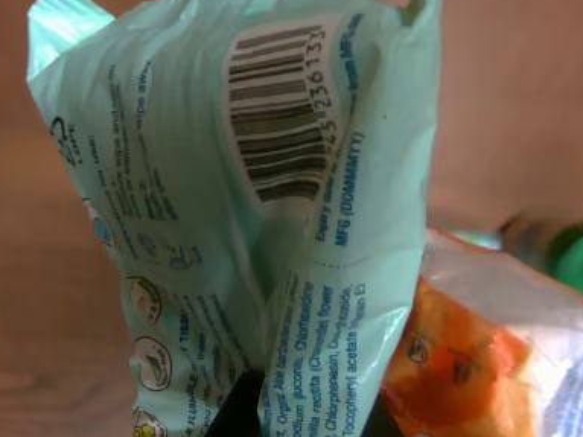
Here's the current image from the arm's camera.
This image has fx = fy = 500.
Query: Looking at this photo, is the point at (308, 331) or the point at (75, 285) farther from where the picture was taken?
Result: The point at (75, 285), by depth.
Query: Compare the depth of the point at (506, 154) and the point at (328, 425). Which is farther?
Result: It would be the point at (506, 154).
Query: which of the point at (542, 148) and the point at (370, 185) does the camera see from farther away
Result: The point at (542, 148) lies farther out.
Query: Need depth of the point at (14, 247) from the camera.
Result: Maybe 333 mm.
Query: In three-dimensional space, how far apart are the point at (75, 285) and the point at (506, 154)?
Result: My estimate is 318 mm.
